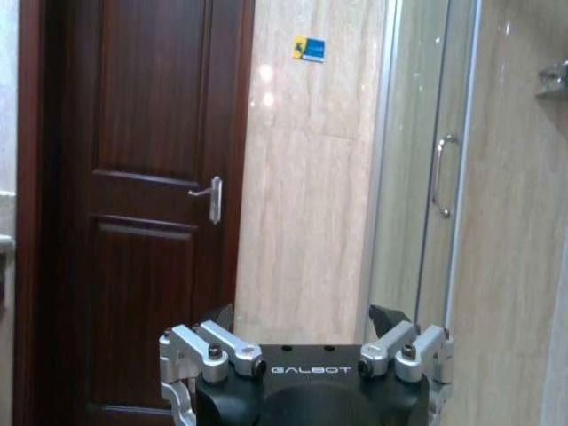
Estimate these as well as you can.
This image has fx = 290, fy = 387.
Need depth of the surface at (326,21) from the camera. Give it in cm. 115.8 cm.
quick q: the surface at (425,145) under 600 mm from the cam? No.
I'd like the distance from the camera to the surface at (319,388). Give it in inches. 4.9 in.
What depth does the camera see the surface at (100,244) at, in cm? 122.6 cm.
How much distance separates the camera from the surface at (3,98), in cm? 107.6 cm.
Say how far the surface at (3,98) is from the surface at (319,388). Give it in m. 1.492 m.
